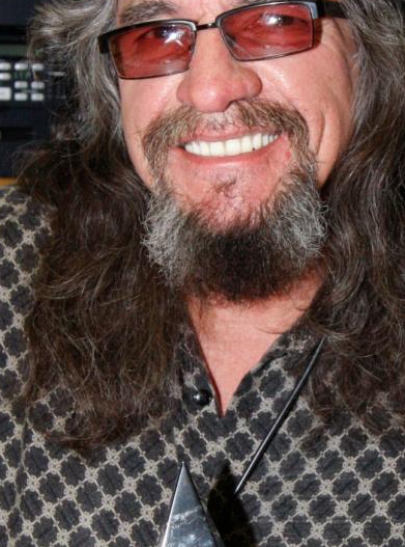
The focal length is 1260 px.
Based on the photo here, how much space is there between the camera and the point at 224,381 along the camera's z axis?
119cm

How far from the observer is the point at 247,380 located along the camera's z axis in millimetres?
1147

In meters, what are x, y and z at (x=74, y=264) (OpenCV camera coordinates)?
(-0.12, -0.01, 1.23)

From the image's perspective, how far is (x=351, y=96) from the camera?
120cm

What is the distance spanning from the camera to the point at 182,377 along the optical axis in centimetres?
116

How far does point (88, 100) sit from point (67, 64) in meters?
0.04

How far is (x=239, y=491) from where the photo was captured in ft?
3.66

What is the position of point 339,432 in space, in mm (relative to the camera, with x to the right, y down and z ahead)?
(123, 142, 1136)

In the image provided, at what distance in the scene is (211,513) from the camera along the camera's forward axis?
1117 mm

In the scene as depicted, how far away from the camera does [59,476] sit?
1143 millimetres

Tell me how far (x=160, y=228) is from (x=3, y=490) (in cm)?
28

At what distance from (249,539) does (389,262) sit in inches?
12.0

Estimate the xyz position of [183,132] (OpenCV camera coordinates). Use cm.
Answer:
(-2, -13, 113)

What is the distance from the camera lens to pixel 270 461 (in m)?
1.13

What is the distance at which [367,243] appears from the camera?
1220mm

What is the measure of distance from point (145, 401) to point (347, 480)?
193 mm

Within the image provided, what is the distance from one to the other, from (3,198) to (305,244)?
34 cm

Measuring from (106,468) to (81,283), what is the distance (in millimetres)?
181

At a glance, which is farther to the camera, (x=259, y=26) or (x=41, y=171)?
(x=41, y=171)
